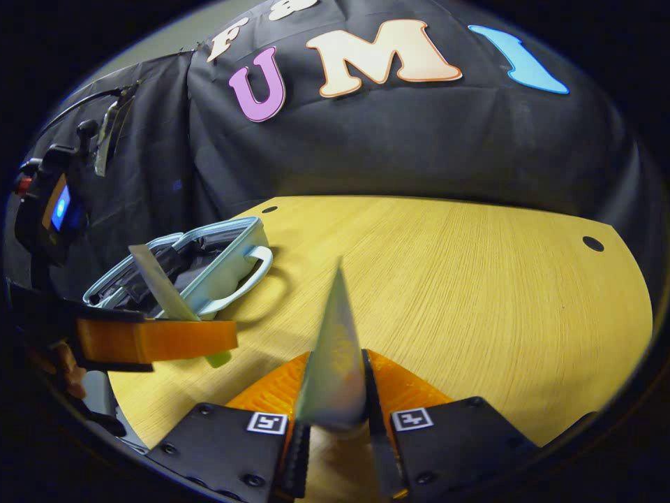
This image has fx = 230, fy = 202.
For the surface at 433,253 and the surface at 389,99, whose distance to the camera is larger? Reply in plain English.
Probably the surface at 389,99.
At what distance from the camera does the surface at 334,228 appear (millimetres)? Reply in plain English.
460 mm or so.
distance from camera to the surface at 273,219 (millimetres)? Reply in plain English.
I'd say 601 mm.
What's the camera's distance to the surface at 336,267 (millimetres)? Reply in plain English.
It's 335 mm away.
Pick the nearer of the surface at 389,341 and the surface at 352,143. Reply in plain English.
The surface at 389,341, it seems.
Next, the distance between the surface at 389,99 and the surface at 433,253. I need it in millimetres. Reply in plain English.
Roughly 417 mm.
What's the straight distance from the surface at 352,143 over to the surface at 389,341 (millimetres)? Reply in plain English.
527 mm
